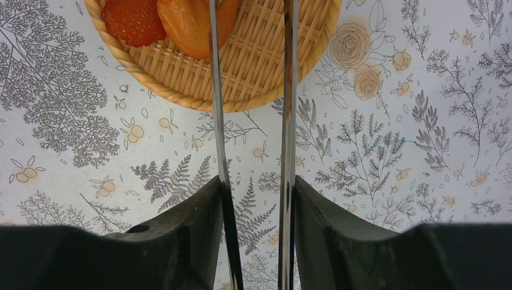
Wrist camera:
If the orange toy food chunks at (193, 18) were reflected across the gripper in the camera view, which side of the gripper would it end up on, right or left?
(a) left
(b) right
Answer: (b)
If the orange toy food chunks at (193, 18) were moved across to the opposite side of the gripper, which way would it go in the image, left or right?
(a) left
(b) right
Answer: (b)
